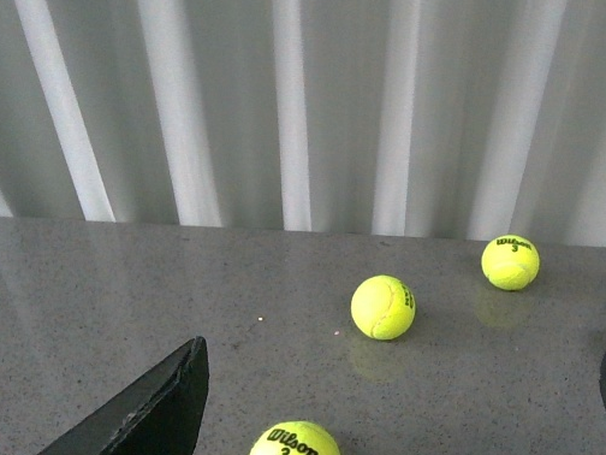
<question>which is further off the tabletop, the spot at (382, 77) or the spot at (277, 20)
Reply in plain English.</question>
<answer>The spot at (277, 20) is higher.</answer>
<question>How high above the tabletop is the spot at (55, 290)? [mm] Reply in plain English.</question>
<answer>It's 0 mm up.</answer>
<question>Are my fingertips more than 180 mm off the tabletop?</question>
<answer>yes</answer>
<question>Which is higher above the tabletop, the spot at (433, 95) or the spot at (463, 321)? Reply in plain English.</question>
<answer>The spot at (433, 95) is higher.</answer>
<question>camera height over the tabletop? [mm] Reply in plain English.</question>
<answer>It's 340 mm up.</answer>
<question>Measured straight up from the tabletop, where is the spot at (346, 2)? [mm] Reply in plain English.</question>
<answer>It's 312 mm up.</answer>
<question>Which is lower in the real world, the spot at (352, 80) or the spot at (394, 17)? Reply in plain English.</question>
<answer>The spot at (352, 80) is lower.</answer>
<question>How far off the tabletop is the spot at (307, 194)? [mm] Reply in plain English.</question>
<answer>It's 64 mm up.</answer>
